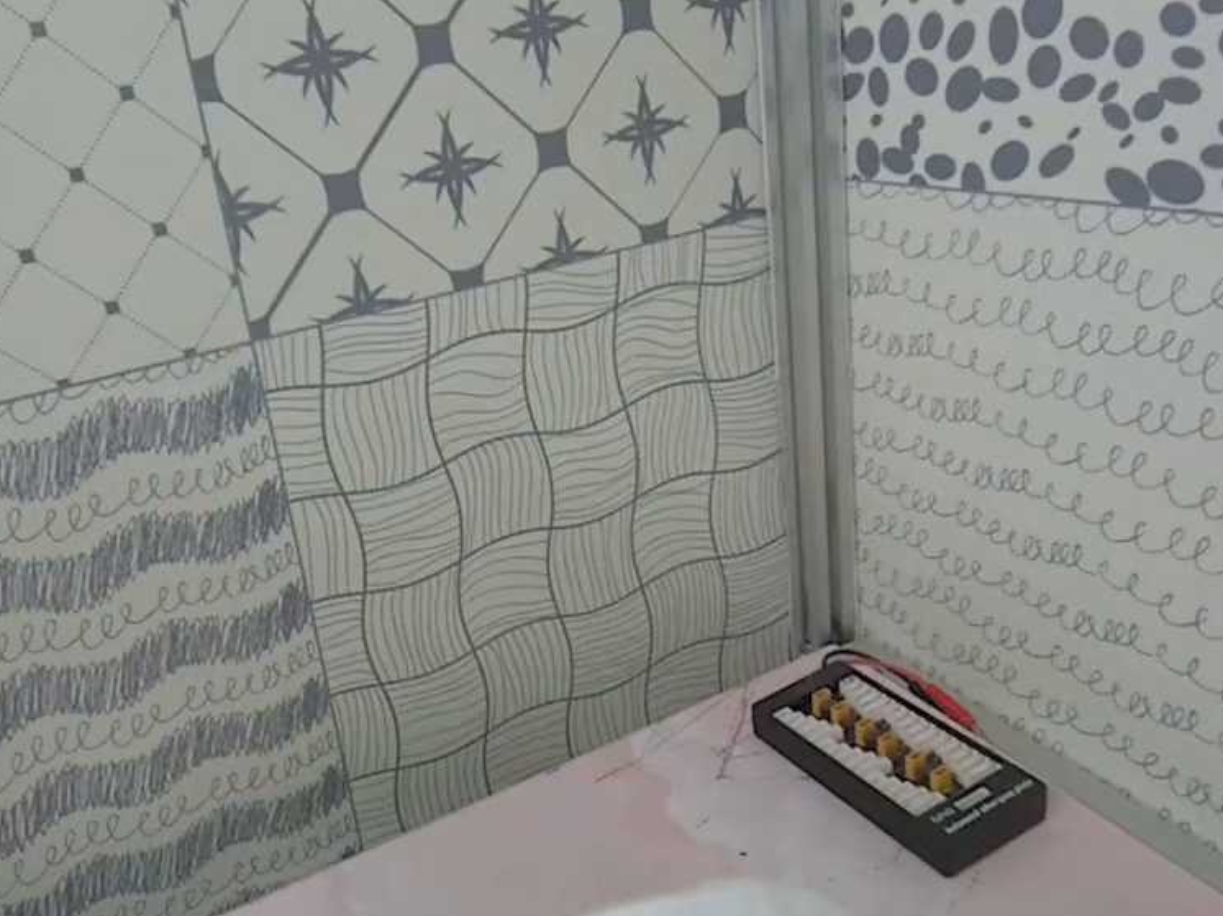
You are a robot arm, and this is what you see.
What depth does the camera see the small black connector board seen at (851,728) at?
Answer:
Depth: 59.2 centimeters.
